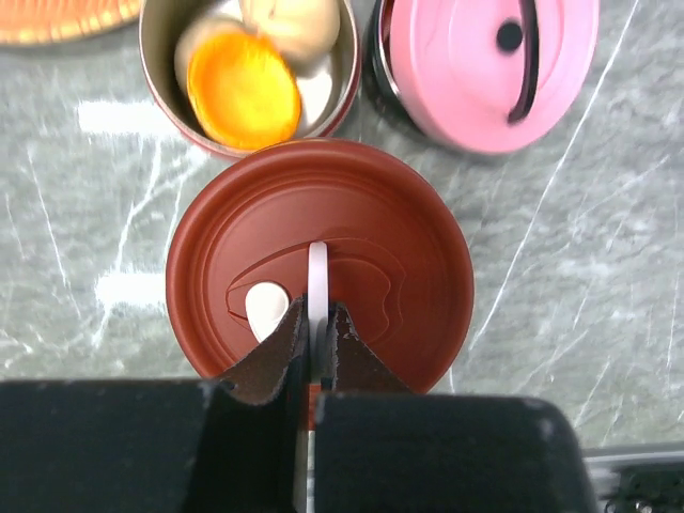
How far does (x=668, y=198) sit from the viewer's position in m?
0.343

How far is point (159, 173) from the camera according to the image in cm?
29.1

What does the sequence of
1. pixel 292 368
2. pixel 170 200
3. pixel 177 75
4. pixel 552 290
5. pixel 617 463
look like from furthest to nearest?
1. pixel 617 463
2. pixel 552 290
3. pixel 170 200
4. pixel 177 75
5. pixel 292 368

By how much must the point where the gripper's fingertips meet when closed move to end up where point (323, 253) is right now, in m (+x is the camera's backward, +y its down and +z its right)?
(0.011, -0.019, 0.000)

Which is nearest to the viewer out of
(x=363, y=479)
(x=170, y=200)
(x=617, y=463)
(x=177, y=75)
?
(x=363, y=479)

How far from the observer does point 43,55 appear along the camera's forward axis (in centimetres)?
26.8

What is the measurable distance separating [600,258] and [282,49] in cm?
29.8

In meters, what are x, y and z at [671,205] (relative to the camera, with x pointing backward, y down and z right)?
(-0.345, -0.045, 0.276)

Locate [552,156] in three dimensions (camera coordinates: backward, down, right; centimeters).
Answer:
(-32.4, -8.0, 16.5)

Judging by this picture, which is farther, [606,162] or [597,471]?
[597,471]

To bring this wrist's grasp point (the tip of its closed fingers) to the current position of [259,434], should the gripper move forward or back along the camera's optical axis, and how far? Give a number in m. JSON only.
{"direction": "back", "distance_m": 0.101}

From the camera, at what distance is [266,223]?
0.147m

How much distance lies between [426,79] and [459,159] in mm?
113

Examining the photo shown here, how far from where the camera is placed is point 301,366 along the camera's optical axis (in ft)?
0.291

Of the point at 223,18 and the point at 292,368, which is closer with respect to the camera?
the point at 292,368

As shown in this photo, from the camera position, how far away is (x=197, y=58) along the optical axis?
205 millimetres

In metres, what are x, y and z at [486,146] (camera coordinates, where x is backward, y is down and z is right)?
(-0.237, -0.064, 0.083)

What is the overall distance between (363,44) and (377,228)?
19.4 centimetres

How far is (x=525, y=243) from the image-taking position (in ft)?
1.101

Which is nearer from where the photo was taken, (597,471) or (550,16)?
(550,16)

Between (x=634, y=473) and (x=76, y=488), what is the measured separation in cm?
50.4

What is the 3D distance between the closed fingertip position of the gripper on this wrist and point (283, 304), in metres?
0.014

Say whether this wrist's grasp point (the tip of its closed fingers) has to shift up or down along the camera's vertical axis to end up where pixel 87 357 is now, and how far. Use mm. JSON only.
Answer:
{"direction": "down", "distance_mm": 56}

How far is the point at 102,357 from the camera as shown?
0.313 m

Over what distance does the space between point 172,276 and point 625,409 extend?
0.419 meters

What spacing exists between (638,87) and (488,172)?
13.5 centimetres

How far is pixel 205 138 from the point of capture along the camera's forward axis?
21.4 cm
